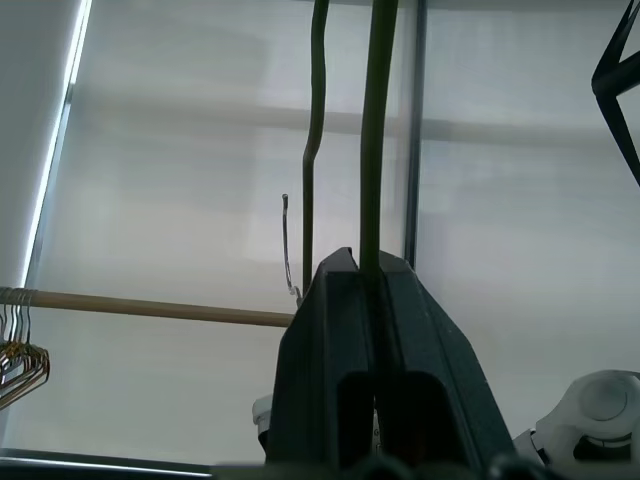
The spot at pixel [71, 78] has a depth from the camera of 4 feet.
The camera's distance to the spot at pixel [67, 111] is greater than its distance to the spot at pixel [562, 402] by 3 feet.
Out of the spot at pixel [400, 349] and the spot at pixel [67, 96], closest to the camera is the spot at pixel [400, 349].
For the spot at pixel [28, 372] versus the spot at pixel [26, 261], closer to the camera is the spot at pixel [28, 372].
